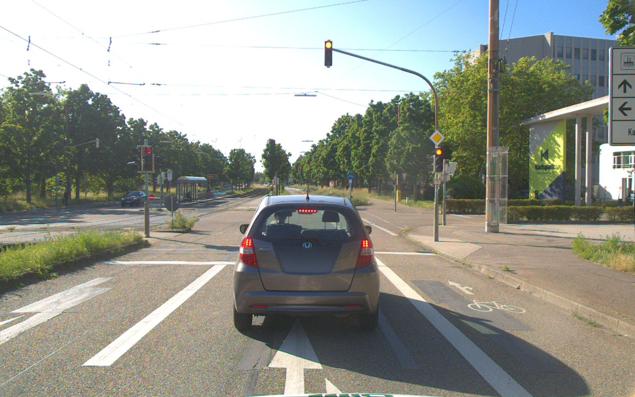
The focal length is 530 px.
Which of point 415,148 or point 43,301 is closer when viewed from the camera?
point 43,301

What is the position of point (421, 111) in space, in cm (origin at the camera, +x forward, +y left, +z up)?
(5490, -1020, 823)

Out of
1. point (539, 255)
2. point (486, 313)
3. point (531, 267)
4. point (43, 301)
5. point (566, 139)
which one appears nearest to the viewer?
point (486, 313)

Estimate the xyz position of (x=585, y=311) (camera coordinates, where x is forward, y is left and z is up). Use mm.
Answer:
(7361, -3619, -1531)

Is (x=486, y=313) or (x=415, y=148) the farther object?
(x=415, y=148)

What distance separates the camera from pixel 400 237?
20.7 m

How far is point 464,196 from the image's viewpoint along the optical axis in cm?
4946

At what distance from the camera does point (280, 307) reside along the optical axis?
5.63m

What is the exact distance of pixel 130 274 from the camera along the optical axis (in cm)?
1031

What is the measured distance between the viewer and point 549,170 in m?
50.3

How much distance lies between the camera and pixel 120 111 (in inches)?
3137

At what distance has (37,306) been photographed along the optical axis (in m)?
7.42

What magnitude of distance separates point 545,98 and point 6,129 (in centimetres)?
4868

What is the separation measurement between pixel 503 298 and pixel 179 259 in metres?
7.66

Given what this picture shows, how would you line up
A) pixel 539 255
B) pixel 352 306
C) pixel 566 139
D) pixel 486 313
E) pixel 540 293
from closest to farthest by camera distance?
1. pixel 352 306
2. pixel 486 313
3. pixel 540 293
4. pixel 539 255
5. pixel 566 139

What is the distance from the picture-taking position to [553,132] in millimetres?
49719

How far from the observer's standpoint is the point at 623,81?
33.5 ft

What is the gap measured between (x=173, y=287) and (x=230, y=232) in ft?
43.4

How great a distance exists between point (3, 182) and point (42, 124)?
27.1 ft

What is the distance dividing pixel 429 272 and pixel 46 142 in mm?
52325

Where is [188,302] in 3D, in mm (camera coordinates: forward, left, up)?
(7647, 1924, -1457)

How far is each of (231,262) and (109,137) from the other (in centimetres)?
6142

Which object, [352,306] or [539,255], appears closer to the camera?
[352,306]
